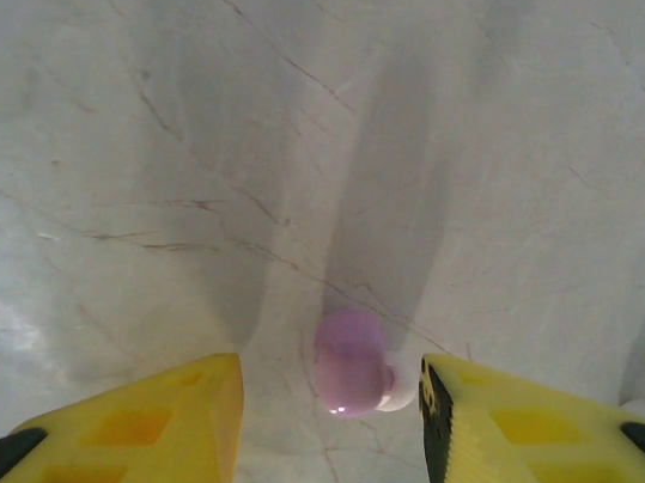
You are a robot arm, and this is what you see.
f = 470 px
Query: Can you estimate how wide the glossy pinkish earbud at <361, 378> actually is?
Result: The glossy pinkish earbud at <361, 378> is approximately 0.7 inches in width.
